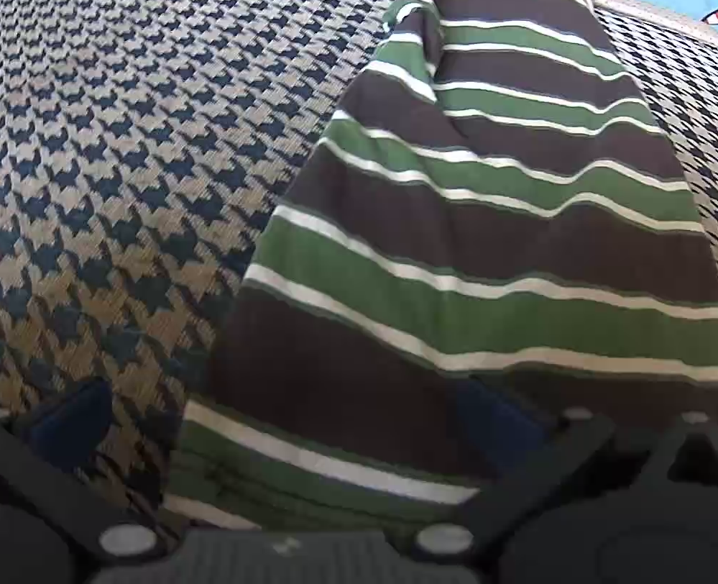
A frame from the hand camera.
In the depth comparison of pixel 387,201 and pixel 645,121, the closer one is pixel 387,201.
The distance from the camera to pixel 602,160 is 0.233 metres.
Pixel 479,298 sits 0.182 metres from the camera.
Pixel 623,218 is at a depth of 0.208 metres.
